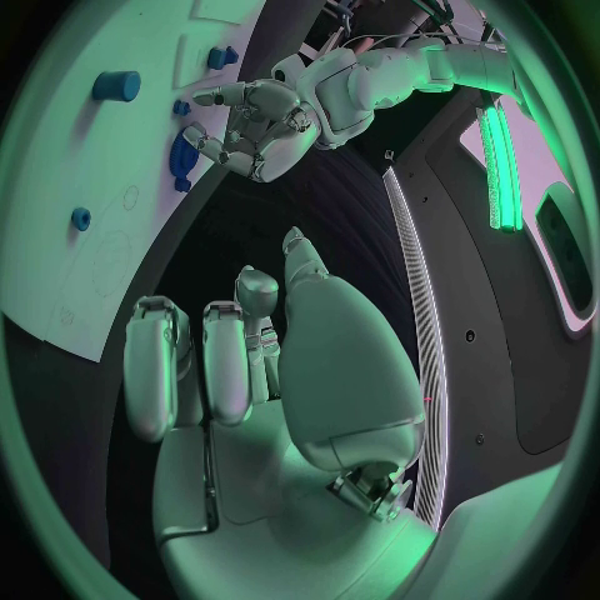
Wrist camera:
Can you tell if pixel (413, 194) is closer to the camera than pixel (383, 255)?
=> No
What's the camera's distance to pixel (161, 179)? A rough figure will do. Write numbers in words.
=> Sixteen centimetres
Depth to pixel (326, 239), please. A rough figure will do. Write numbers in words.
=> Ninety-seven centimetres
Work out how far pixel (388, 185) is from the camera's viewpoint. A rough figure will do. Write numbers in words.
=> Two hundred thirty-one centimetres
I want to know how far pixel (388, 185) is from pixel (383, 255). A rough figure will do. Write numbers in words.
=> One hundred sixty-four centimetres
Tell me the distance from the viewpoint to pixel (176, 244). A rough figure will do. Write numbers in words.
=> Thirty centimetres
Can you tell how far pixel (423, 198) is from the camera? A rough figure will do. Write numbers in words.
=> One hundred sixty-eight centimetres
